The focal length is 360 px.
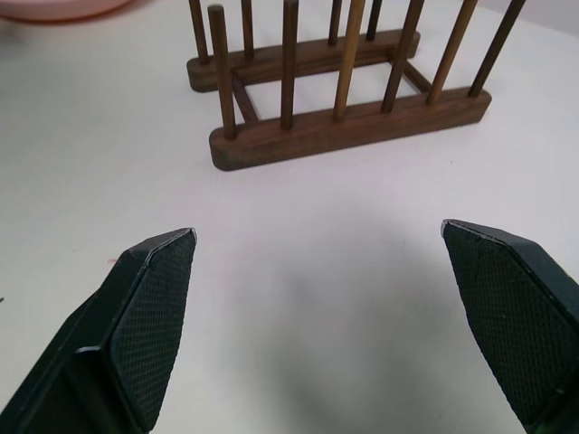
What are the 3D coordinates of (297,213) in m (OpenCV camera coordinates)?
(0.009, -0.002, 0.213)

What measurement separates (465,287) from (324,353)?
0.285ft

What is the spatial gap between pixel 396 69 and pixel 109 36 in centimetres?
29.2

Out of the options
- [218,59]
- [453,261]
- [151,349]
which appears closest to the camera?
[151,349]

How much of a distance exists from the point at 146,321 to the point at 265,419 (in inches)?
3.97

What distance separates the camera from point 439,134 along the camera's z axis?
0.26 m

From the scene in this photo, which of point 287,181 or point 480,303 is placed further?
point 287,181

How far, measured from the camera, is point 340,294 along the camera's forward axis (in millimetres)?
178

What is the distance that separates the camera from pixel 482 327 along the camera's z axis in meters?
0.08

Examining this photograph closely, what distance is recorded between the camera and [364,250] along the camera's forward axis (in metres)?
0.20

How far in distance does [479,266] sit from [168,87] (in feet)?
0.92

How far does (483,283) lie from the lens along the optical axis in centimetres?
8.2

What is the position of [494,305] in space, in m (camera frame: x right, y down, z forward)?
(0.047, 0.020, 0.078)

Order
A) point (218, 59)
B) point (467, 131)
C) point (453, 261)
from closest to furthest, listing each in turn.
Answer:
1. point (453, 261)
2. point (218, 59)
3. point (467, 131)

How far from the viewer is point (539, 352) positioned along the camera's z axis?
6.5 centimetres

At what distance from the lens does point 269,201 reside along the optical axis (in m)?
0.22

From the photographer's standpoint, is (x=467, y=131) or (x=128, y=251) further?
(x=467, y=131)

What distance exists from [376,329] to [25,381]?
143 millimetres

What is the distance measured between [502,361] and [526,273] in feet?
0.07

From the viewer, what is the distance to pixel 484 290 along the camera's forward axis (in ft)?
0.27

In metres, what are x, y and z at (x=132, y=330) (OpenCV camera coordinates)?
(-0.027, 0.020, 0.063)

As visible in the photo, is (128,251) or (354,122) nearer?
(128,251)

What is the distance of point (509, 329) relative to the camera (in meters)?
0.07
